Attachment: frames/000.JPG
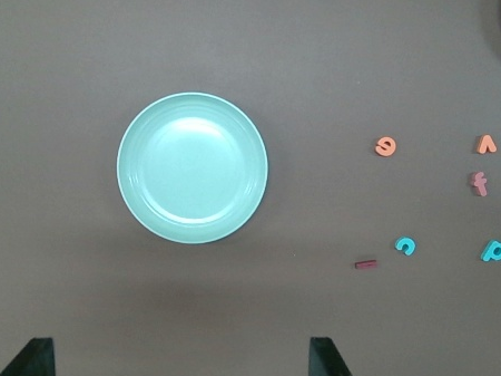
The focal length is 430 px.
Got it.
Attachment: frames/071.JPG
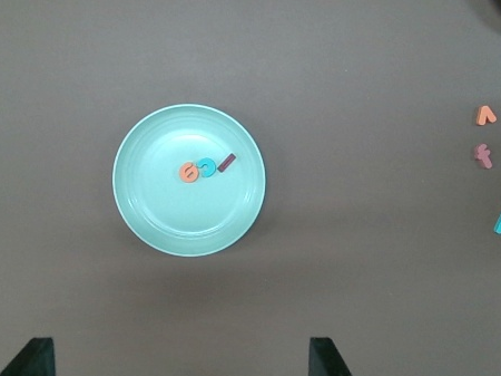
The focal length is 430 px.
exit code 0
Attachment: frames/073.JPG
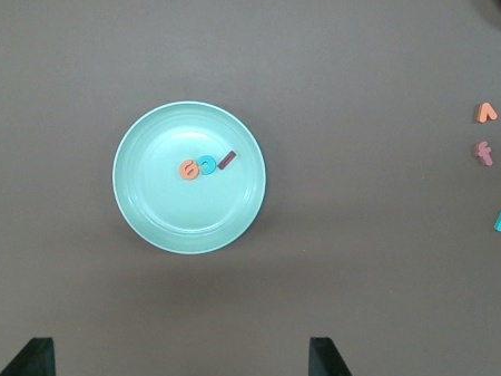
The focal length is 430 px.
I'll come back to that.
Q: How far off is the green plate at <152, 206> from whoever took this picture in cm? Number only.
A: 57.8
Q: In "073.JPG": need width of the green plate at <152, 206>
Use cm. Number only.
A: 19.8
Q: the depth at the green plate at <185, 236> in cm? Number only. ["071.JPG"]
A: 57.9
